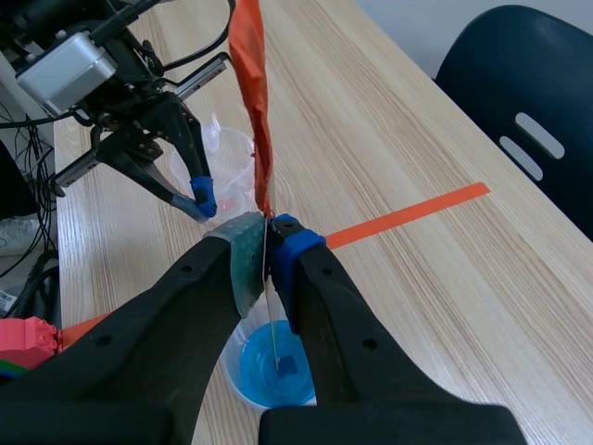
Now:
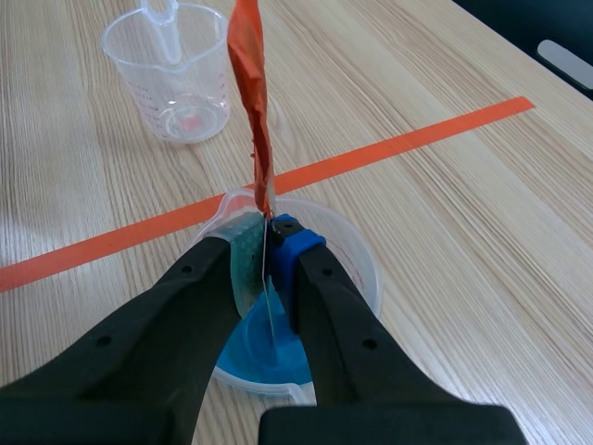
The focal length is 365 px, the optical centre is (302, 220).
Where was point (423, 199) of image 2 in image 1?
[391, 271]
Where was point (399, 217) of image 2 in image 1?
[372, 285]
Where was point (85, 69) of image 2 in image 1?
hidden
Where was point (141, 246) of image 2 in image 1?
hidden
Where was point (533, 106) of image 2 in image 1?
[488, 191]
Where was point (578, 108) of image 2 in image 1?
[524, 193]
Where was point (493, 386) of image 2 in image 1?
hidden
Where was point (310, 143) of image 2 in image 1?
[313, 222]
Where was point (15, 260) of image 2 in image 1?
[111, 309]
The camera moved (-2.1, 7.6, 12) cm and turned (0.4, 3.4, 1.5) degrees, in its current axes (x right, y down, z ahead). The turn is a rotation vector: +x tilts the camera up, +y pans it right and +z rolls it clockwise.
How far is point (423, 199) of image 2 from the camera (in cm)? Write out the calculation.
Same point in image 1: (391, 271)
Lens distortion: small
With the camera's turn undone = (391, 271) rotated by (-0.4, -3.4, -1.5) degrees = (370, 271)
Disparity in y = 271 - 199 = 72 px
Pixels from centre = 271 - 220 = 51 px
Depth = (focal length * move down - pixels from centre * move ahead) / disparity = (365 * 7.6 - 51 * 12) / 72 = (2774 - 612) / 72 = 2162 / 72 = 30.0 cm
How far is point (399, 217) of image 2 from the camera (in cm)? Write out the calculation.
Same point in image 1: (372, 285)
Lens distortion: small
With the camera's turn undone = (372, 285) rotated by (-0.4, -3.4, -1.5) degrees = (352, 285)
Disparity in y = 285 - 217 = 68 px
Pixels from centre = 285 - 220 = 65 px
Depth = (focal length * move down - pixels from centre * move ahead) / disparity = (365 * 7.6 - 65 * 12) / 68 = (2774 - 780) / 68 = 1994 / 68 = 29.3 cm
